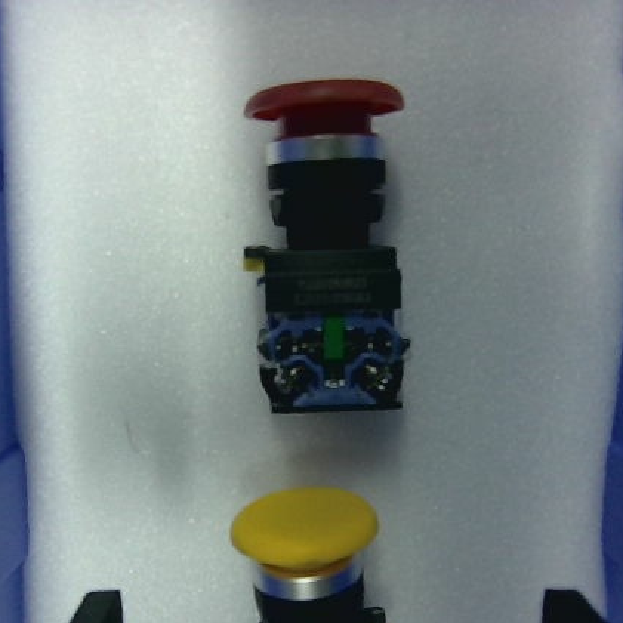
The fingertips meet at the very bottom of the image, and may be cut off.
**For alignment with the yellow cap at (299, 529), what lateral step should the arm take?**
left 9 millimeters

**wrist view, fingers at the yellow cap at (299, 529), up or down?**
up

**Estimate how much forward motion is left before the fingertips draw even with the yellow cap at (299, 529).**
15 millimeters

